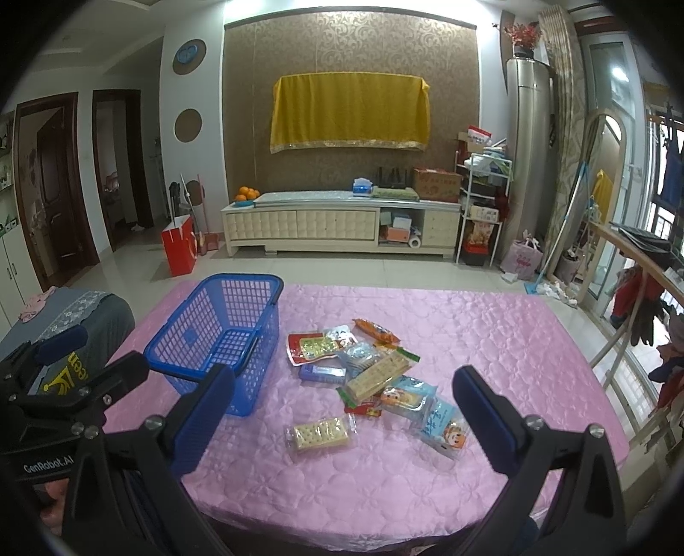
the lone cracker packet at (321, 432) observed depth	13.2 inches
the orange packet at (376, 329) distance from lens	20.5 inches
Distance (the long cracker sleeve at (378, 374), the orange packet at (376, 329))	5.1 inches
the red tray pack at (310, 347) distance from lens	19.5 inches
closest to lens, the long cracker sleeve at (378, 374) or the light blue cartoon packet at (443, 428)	the light blue cartoon packet
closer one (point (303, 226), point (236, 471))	point (236, 471)
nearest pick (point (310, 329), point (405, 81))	point (310, 329)
